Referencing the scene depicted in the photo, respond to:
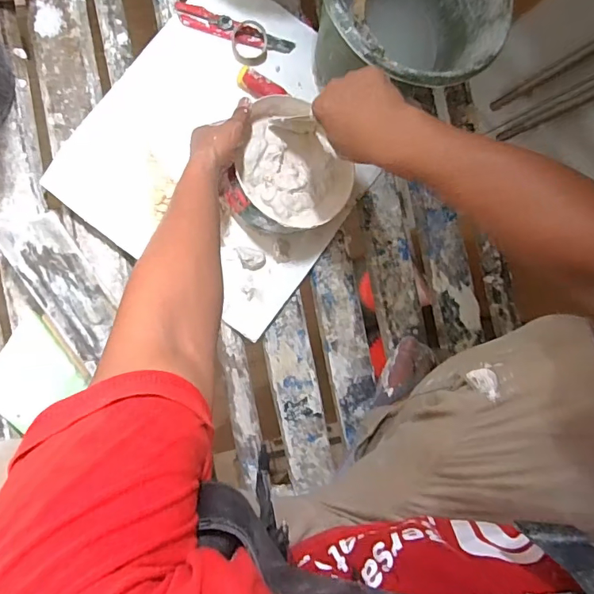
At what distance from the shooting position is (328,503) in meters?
0.501

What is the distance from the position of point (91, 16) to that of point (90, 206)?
0.298 metres

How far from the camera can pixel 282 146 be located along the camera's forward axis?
2.044ft

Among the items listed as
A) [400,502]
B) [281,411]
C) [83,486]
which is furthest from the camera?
[281,411]

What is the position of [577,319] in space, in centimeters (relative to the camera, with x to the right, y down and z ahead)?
(20.4, 1.4, 35.4)

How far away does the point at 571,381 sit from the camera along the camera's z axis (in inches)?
12.89

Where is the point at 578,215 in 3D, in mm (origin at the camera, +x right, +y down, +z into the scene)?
(201, -61, 339)

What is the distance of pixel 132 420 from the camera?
26.7cm

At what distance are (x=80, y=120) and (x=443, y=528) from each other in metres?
0.650

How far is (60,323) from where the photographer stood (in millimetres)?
542

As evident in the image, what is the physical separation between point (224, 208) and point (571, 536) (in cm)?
51.8

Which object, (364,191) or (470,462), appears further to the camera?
(364,191)

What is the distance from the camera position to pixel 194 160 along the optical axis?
49.7 centimetres

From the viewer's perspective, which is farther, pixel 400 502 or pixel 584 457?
pixel 400 502

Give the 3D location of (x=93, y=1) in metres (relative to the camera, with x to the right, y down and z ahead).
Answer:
(-0.307, -0.446, 0.615)

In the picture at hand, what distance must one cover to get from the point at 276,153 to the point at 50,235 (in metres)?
0.330

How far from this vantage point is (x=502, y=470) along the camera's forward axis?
35.4 cm

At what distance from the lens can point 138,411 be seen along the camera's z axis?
0.273 meters

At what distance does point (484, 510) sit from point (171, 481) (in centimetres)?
24.1

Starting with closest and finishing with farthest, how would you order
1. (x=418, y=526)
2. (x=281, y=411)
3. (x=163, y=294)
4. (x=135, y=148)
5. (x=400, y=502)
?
(x=418, y=526), (x=163, y=294), (x=400, y=502), (x=135, y=148), (x=281, y=411)

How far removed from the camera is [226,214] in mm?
642

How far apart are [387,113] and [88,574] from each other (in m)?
0.399

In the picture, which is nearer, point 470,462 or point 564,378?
point 564,378
